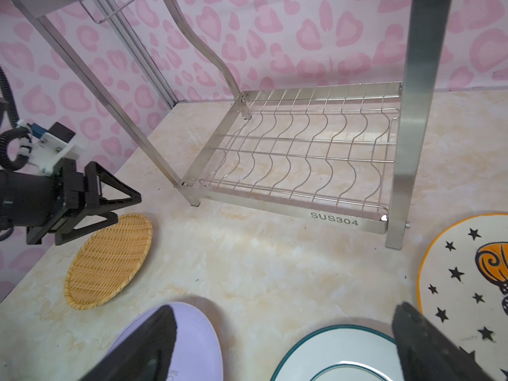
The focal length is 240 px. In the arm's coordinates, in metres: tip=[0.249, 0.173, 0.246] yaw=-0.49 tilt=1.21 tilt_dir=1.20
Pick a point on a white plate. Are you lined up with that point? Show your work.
White plate: pixel (345, 358)
Spot straight below the gripper: (341, 372)
Gap right in the image: about 0.006 m
Gap up in the image: about 0.011 m
Image right, in the arm's axes = (cos(yaw), sin(yaw)) = (cos(-0.49), sin(-0.49)) = (0.882, -0.471)
Image up, in the arm's axes = (-sin(yaw), cos(yaw)) = (0.471, 0.882)
Move = gap right * image right + gap up * image up = 0.006 * (0.882, -0.471) + 0.011 * (0.471, 0.882) = (0.010, 0.007) m
New position = tip + move = (0.249, 0.173) + (0.010, 0.007) = (0.259, 0.180) m
Distance to move = sqrt(0.010^2 + 0.007^2) = 0.012 m
Lined up (within 0.02 m)? 0.012 < 0.02, so yes
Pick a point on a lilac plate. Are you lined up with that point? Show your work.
Lilac plate: pixel (196, 367)
Spot straight below the gripper: (341, 372)
Gap right in the image: about -0.185 m
Gap up in the image: about 0.010 m
Image right, in the arm's axes = (cos(yaw), sin(yaw)) = (cos(-0.49), sin(-0.49)) = (0.882, -0.471)
Image up, in the arm's axes = (-sin(yaw), cos(yaw)) = (0.471, 0.882)
Move = gap right * image right + gap up * image up = -0.185 * (0.882, -0.471) + 0.010 * (0.471, 0.882) = (-0.158, 0.096) m
New position = tip + move = (0.249, 0.173) + (-0.158, 0.096) = (0.091, 0.269) m
Distance to move = sqrt((-0.158)^2 + 0.096^2) = 0.185 m
Lined up (within 0.02 m)? 0.185 >= 0.02, so no
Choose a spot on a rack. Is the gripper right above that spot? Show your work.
Rack: pixel (306, 152)
Spot straight below the gripper: (341, 372)
Gap right in the image: about -0.014 m
Gap up in the image: about 0.344 m
Image right, in the arm's axes = (cos(yaw), sin(yaw)) = (cos(-0.49), sin(-0.49)) = (0.882, -0.471)
Image up, in the arm's axes = (-sin(yaw), cos(yaw)) = (0.471, 0.882)
Move = gap right * image right + gap up * image up = -0.014 * (0.882, -0.471) + 0.344 * (0.471, 0.882) = (0.150, 0.310) m
New position = tip + move = (0.249, 0.173) + (0.150, 0.310) = (0.399, 0.483) m
Distance to move = sqrt(0.150^2 + 0.310^2) = 0.344 m
Lined up (within 0.02 m)? 0.344 >= 0.02, so no
